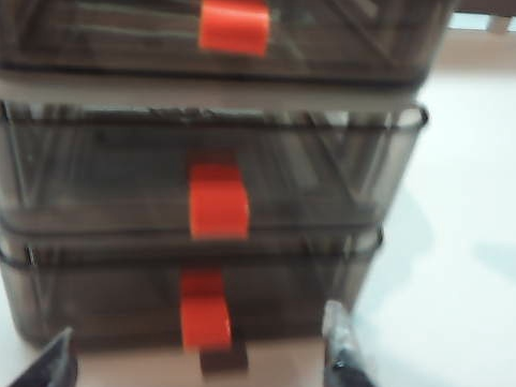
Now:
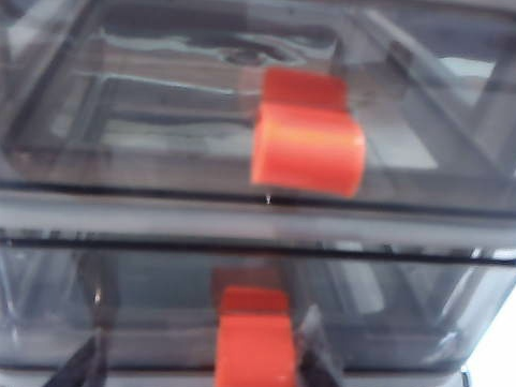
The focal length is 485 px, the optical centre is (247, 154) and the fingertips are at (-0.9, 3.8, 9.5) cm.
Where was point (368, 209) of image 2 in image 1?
[289, 83]
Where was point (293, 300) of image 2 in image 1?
[247, 177]
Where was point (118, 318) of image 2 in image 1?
[116, 192]
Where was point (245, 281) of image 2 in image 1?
[208, 161]
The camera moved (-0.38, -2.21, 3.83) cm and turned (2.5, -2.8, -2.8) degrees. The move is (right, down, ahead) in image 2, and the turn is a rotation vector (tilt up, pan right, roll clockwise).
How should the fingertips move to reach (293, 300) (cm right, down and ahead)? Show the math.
Match in image 1: (247, 177)
Lens distortion: small
Without the rotation = (247, 177) rotated by (-2.5, 2.8, 2.8) degrees = (269, 199)
Shift in y = 199 - 300 = -101 px
Pixels from centre = 199 - 154 = 45 px
Depth = (focal length × move down - pixels from centre × move ahead) / shift = (485 × (-2.21) - 45 × 3.83) / (-101) = (-1071.85 - 172.35) / (-101) = -1244.2 / (-101) = 12.3 cm
Right of the camera = (x - centre x) × depth / focal length = (293 - 247) × 12.3 / 485 = 1.2 cm
Down from the camera = (y - centre y) × depth / focal length = (300 - 154) × 12.3 / 485 = 3.7 cm
From the fingertips = (right, down, depth) - fingertips = (1.2, 3.7, 12.3) - (-0.9, 3.8, 9.5) = (2.1, -0.1, 2.8) cm
Would the fingertips close on that exact spot? no
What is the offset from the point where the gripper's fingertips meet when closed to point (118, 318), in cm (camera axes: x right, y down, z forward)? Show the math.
Match in image 1: (116, 192)
Lens distortion: small
Without the rotation = (116, 192) rotated by (-2.5, 2.8, 2.8) degrees = (138, 207)
Shift in y = 207 - 318 = -111 px
Pixels from centre = 207 - 154 = 53 px
Depth = (focal length × move down - pixels from centre × move ahead) / shift = (485 × (-2.21) - 53 × 3.83) / (-111) = (-1071.85 - 202.99) / (-111) = -1274.84 / (-111) = 11.5 cm
Right of the camera = (x - centre x) × depth / focal length = (118 - 247) × 11.5 / 485 = -3.1 cm
Down from the camera = (y - centre y) × depth / focal length = (318 - 154) × 11.5 / 485 = 3.9 cm
From the fingertips = (right, down, depth) - fingertips = (-3.1, 3.9, 11.5) - (-0.9, 3.8, 9.5) = (-2.2, 0.1, 2.0) cm
Would the fingertips close on that exact spot? no
